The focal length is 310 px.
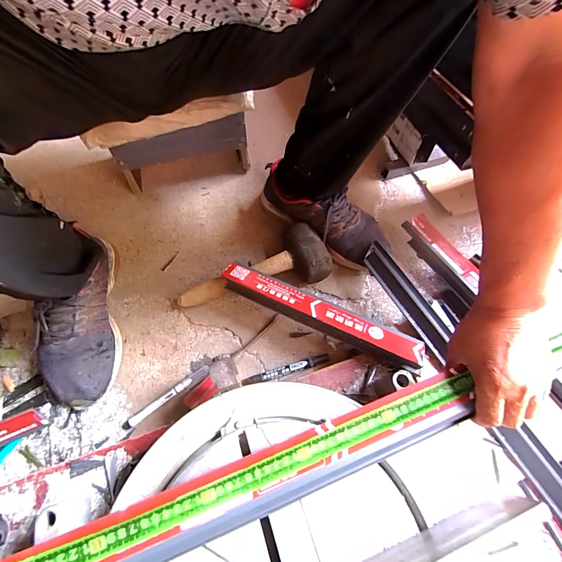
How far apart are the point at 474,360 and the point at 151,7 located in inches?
17.37

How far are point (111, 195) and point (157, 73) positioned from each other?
374 mm

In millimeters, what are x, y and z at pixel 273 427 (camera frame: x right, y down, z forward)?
(-8, 166, 350)

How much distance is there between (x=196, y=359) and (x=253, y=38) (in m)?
0.43

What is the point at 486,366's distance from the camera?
1.082 ft

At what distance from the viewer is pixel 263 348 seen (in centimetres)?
49.6

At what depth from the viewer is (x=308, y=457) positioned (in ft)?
1.03

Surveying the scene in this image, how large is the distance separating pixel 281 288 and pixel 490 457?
0.36 meters

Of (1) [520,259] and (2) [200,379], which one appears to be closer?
(1) [520,259]

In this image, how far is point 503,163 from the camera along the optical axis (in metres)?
0.28

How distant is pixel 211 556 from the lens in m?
0.29

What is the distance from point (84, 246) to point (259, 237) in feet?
0.95

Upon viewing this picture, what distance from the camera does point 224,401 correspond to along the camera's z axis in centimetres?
37.8

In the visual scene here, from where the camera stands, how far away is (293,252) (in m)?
0.54

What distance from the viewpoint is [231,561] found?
29.3cm

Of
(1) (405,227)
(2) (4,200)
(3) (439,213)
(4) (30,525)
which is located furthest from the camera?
(3) (439,213)

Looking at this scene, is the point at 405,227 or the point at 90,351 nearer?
the point at 90,351

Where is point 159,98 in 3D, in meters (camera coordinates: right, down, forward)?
(-0.154, -0.232, 0.389)

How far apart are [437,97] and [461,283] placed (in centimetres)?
33.3

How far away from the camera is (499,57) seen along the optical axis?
9.61 inches

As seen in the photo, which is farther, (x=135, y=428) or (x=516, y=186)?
(x=135, y=428)

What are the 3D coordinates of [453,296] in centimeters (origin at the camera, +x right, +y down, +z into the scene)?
(28.5, 2.6, 51.2)

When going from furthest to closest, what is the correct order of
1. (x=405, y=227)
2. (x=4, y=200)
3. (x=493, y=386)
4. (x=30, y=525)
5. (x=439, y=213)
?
(x=439, y=213)
(x=405, y=227)
(x=30, y=525)
(x=493, y=386)
(x=4, y=200)
